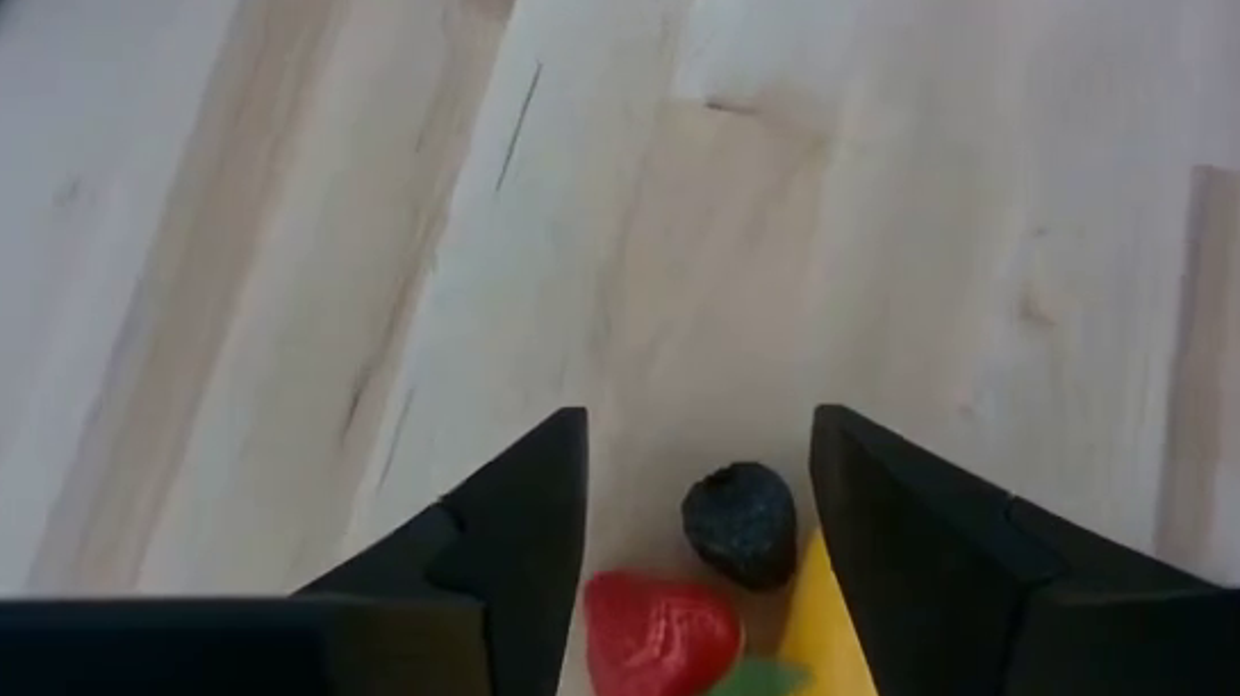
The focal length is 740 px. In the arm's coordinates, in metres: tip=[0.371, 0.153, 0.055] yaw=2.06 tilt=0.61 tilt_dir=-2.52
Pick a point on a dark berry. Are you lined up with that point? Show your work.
Dark berry: at (742, 524)
Spot straight below the gripper: (714, 466)
Offset right in the picture: about 0.005 m
Offset up in the picture: about -0.012 m
Picture right, in the arm's axes = (cos(yaw), sin(yaw)) = (cos(2.06), sin(2.06)) = (-0.470, 0.883)
Picture up, in the arm's axes = (-sin(yaw), cos(yaw)) = (-0.883, -0.470)
Move = offset right * picture right + offset up * picture up = 0.005 * (-0.470, 0.883) + (-0.012) * (-0.883, -0.470) = (0.008, 0.010) m
New position = tip + move = (0.371, 0.153) + (0.008, 0.010) = (0.379, 0.163) m
Distance to move = sqrt(0.008^2 + 0.010^2) = 0.013 m
Lined up (within 0.02 m)? 0.013 < 0.02, so yes
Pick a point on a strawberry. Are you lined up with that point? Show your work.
Strawberry: at (658, 642)
Spot straight below the gripper: (714, 466)
Offset right in the picture: about -0.011 m
Offset up in the picture: about -0.033 m
Picture right, in the arm's axes = (cos(yaw), sin(yaw)) = (cos(2.06), sin(2.06)) = (-0.470, 0.883)
Picture up, in the arm's axes = (-sin(yaw), cos(yaw)) = (-0.883, -0.470)
Move = offset right * picture right + offset up * picture up = -0.011 * (-0.470, 0.883) + (-0.033) * (-0.883, -0.470) = (0.034, 0.006) m
New position = tip + move = (0.371, 0.153) + (0.034, 0.006) = (0.405, 0.159) m
Distance to move = sqrt(0.034^2 + 0.006^2) = 0.035 m
Lined up (within 0.02 m)? 0.035 >= 0.02, so no
